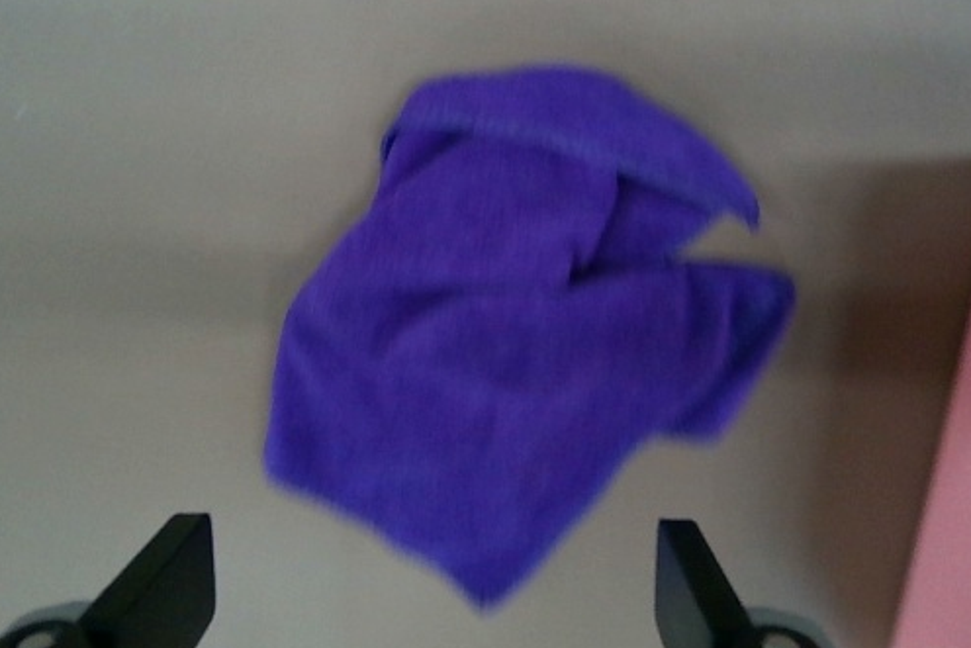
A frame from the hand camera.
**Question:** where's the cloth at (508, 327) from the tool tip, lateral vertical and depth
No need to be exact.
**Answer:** Go 2cm to the right, 2cm up and 12cm forward.

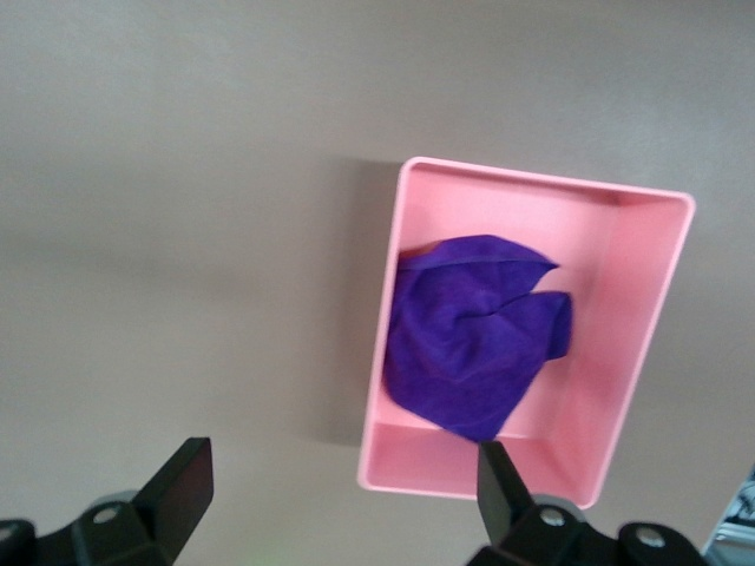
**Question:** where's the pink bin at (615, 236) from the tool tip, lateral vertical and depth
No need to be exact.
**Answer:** Go 26cm to the right, 7cm up and 32cm forward.

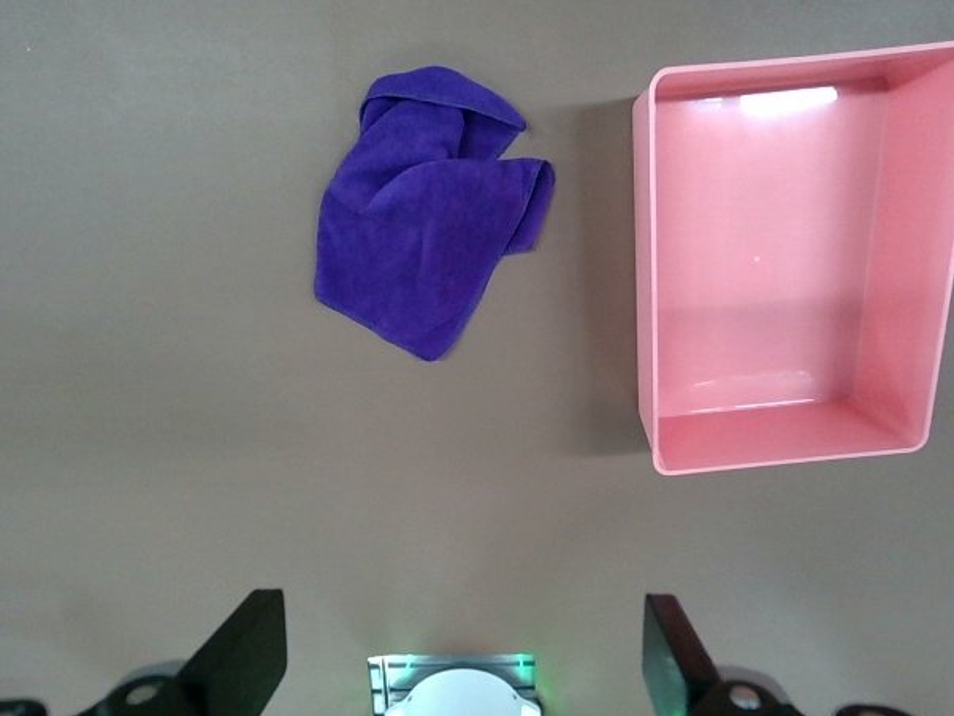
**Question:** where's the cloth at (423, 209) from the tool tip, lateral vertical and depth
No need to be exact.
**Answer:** Go 6cm to the left, 16cm up and 38cm forward.

